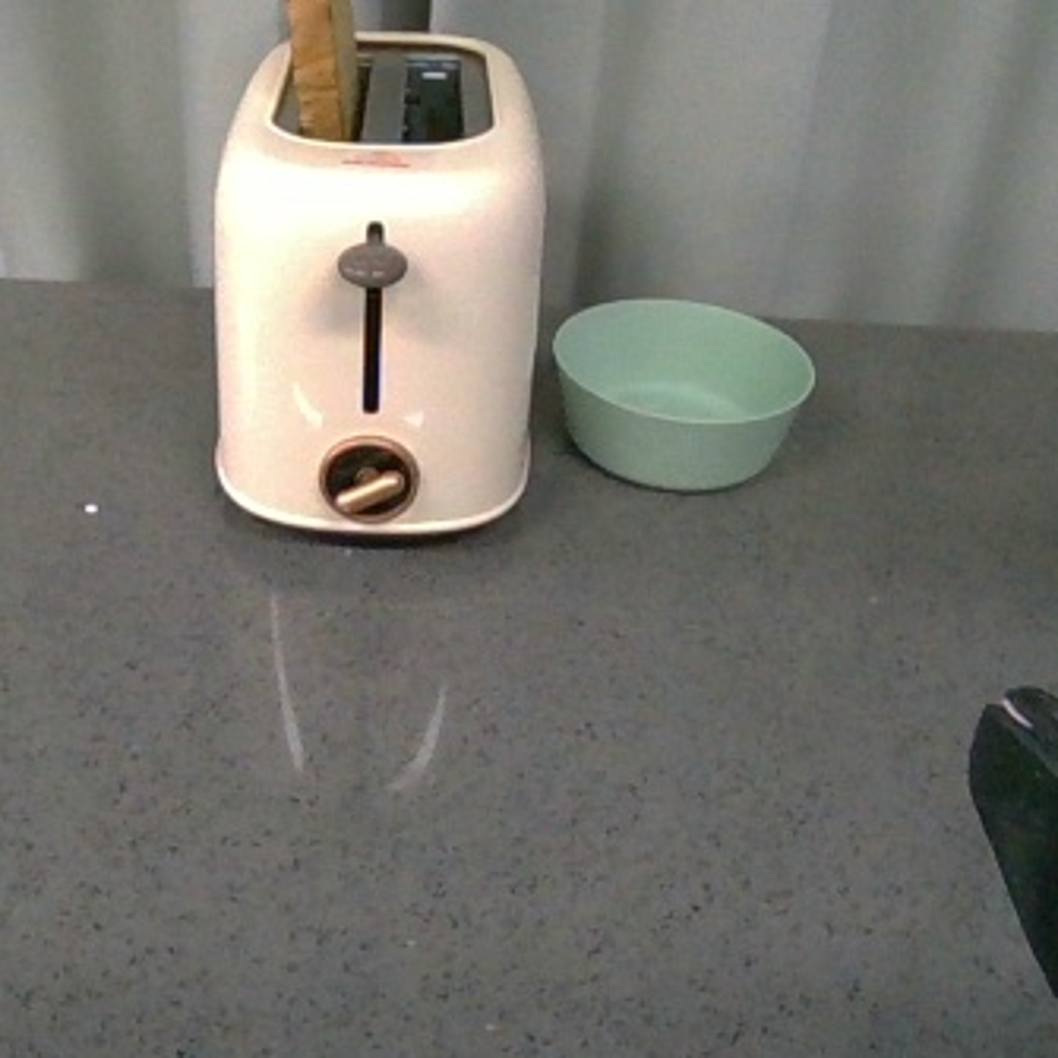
The green bowl at 705,427 stays put; if you carried the toaster there, would you move it right or left across the image?
Right.
Is the toaster narrow enough for gripper fingers that max out at 66 millimeters? (yes/no)
No.
